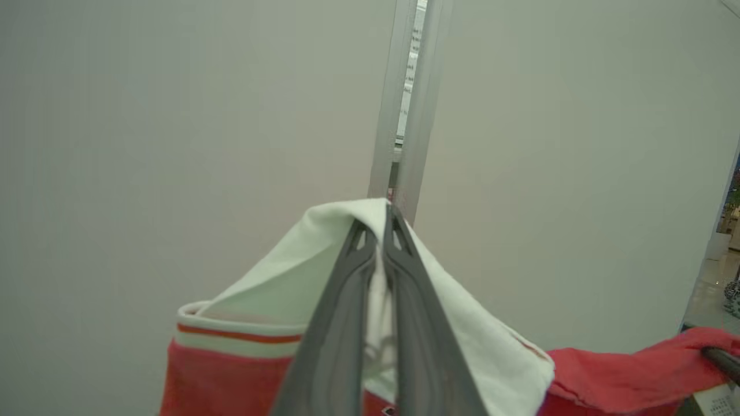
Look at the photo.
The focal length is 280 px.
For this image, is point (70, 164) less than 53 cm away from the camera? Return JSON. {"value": true}
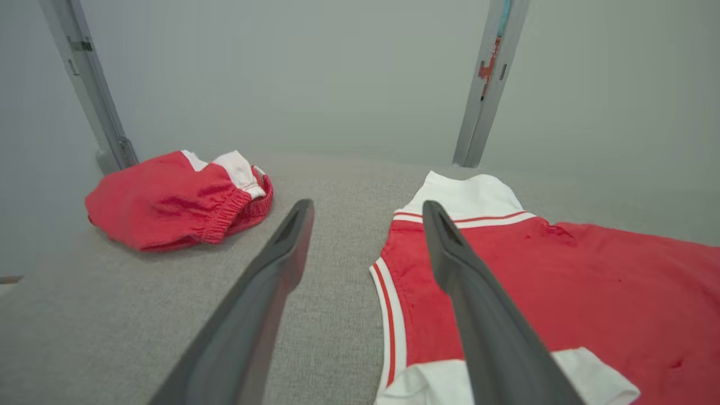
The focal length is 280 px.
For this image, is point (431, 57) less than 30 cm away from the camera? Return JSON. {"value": false}
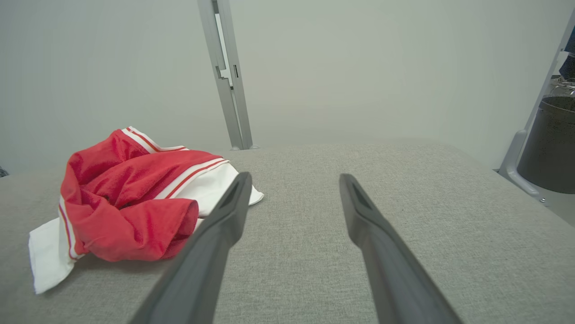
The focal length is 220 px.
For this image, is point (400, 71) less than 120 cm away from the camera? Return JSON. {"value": true}
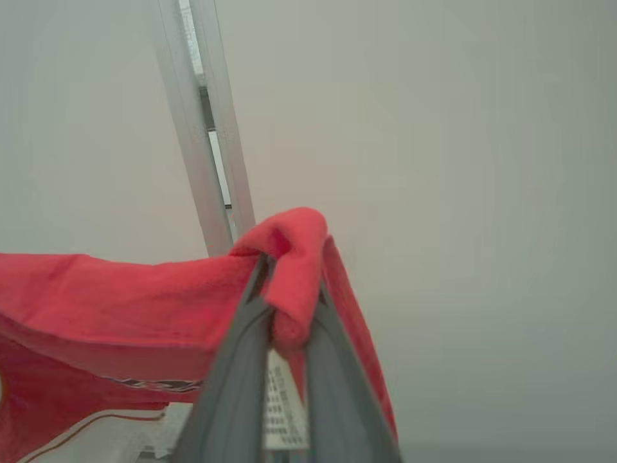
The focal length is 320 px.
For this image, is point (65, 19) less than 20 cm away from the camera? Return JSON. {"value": false}
